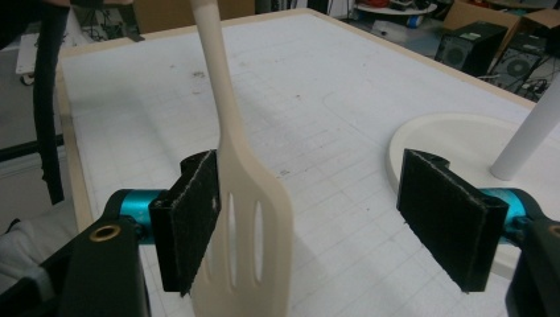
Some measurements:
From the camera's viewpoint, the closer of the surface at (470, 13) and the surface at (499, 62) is the surface at (499, 62).
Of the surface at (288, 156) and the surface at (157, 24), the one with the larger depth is the surface at (157, 24).
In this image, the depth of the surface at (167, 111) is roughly 0.35 metres.
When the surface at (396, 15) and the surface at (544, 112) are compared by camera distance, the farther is the surface at (396, 15).
